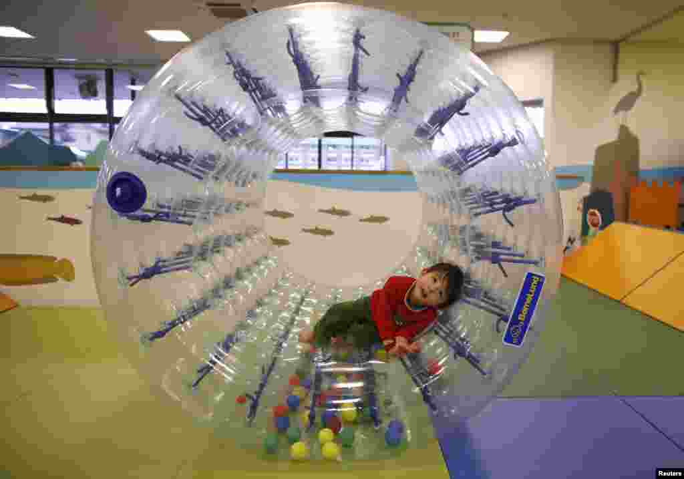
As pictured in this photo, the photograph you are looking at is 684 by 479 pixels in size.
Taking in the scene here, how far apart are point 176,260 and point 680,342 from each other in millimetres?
2758

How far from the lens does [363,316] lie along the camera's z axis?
2.02 m

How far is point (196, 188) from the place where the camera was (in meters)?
1.72

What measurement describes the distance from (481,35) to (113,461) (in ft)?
20.4

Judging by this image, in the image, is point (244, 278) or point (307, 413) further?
point (244, 278)

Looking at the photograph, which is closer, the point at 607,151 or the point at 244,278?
the point at 244,278

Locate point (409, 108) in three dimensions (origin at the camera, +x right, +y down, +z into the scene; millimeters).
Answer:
(235, -453, 1691)

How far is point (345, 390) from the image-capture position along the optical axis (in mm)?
1756

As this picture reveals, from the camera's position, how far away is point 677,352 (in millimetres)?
2621

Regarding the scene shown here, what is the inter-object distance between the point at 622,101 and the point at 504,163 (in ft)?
20.5

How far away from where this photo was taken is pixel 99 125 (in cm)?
870

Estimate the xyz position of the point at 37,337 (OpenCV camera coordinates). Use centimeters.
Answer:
(-180, 57, 288)

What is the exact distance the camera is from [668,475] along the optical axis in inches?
62.0

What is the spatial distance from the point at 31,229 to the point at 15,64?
6630mm

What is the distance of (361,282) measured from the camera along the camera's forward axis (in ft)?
12.4

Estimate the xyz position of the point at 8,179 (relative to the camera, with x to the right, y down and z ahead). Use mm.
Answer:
(-2357, -425, 3453)

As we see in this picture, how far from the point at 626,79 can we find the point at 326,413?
6.87 metres

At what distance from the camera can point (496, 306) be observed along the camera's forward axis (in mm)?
1653

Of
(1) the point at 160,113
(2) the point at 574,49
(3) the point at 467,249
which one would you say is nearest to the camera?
(1) the point at 160,113

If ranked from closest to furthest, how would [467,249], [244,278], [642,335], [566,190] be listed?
[467,249]
[244,278]
[642,335]
[566,190]

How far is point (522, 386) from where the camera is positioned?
2232 mm

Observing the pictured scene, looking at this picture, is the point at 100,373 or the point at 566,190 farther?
the point at 566,190

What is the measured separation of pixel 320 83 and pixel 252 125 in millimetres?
310
